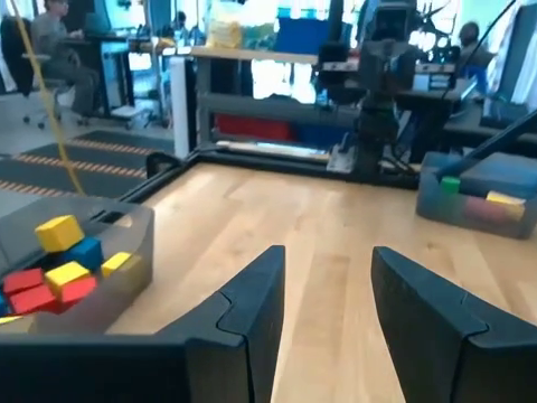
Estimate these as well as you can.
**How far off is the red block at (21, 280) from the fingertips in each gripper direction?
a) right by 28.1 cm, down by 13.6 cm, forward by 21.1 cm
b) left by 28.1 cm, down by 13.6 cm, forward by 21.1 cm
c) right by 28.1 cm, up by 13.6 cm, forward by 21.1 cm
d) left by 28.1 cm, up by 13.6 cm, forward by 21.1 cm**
b

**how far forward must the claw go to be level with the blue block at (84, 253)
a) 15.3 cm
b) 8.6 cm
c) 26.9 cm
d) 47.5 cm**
c

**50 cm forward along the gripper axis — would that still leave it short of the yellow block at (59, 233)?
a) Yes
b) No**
b

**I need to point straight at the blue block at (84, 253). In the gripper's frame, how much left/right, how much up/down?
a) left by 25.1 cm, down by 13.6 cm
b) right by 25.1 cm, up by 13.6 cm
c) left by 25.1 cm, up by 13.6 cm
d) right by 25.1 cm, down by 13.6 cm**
a

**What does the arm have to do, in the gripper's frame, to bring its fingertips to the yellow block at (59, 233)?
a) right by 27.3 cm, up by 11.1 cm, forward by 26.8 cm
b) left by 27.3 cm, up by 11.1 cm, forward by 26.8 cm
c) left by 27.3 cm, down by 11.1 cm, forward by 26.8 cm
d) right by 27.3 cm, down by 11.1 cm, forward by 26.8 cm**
c

